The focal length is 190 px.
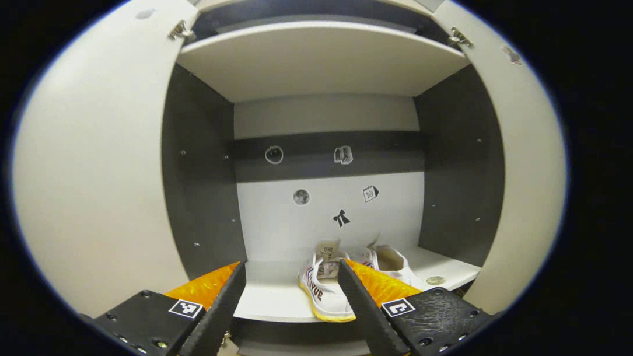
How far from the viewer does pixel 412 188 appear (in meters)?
0.409

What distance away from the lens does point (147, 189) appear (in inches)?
4.99

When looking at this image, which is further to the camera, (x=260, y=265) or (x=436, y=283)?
(x=260, y=265)

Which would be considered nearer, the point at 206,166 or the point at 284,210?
the point at 206,166

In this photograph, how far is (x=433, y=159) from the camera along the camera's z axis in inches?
13.97

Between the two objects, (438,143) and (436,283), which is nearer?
(436,283)

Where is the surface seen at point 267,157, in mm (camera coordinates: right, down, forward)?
(-103, -49, 384)

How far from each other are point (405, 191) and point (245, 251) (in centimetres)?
41.0

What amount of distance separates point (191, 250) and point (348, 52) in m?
0.396

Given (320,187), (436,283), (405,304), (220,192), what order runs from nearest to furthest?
(405,304)
(436,283)
(220,192)
(320,187)

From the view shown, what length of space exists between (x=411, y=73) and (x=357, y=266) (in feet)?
1.233

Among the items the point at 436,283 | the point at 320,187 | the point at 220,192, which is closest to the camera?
the point at 436,283

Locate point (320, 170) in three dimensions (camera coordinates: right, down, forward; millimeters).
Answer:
(9, -17, 391)

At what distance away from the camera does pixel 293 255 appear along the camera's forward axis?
1.271 feet

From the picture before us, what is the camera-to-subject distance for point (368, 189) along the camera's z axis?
0.399 metres

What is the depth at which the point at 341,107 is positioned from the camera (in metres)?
0.394

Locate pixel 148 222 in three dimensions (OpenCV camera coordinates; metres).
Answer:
(-0.162, 0.049, 0.122)

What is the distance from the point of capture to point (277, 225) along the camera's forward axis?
1.269 ft

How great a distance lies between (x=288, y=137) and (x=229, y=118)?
142 mm

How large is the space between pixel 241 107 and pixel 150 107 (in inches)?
10.79

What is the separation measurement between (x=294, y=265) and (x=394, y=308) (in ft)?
1.152

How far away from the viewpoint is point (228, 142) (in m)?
0.354

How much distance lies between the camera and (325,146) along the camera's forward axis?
391mm
